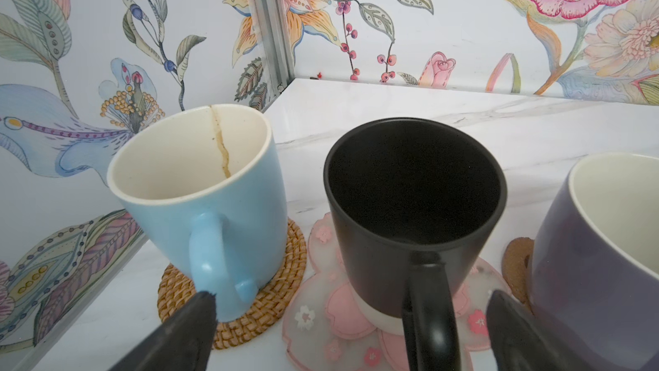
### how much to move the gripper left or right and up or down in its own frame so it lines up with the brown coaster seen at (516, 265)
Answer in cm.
12.3 right, 7.6 down

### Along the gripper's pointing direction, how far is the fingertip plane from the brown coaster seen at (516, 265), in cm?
8.5

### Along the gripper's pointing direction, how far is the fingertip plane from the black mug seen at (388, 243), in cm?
1.6

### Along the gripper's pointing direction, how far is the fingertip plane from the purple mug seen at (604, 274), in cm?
2.5

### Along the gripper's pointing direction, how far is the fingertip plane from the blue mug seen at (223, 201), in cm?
4.8

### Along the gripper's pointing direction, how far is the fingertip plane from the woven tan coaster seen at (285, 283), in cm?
8.0

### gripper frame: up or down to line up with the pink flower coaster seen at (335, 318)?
down

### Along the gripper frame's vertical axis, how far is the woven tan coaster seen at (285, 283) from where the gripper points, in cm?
8.4 down

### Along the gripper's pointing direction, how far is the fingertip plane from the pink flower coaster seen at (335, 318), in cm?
5.8

